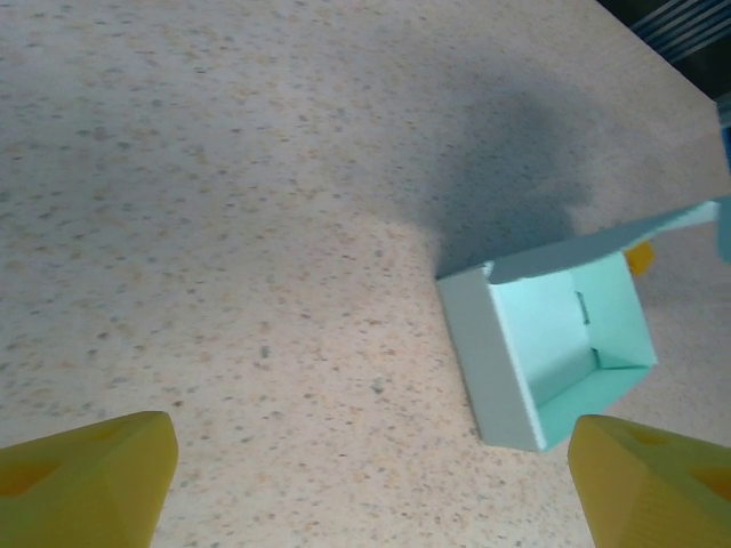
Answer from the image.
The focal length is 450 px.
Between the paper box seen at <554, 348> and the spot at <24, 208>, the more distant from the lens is the paper box seen at <554, 348>.
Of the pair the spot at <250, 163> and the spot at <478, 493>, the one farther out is the spot at <478, 493>.
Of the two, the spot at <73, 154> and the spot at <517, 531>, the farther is the spot at <517, 531>.
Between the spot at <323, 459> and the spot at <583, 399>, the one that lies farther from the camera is the spot at <583, 399>.
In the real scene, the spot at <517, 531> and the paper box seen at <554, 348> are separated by 12.3 cm, point to point.
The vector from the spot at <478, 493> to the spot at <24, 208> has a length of 25.9 cm.
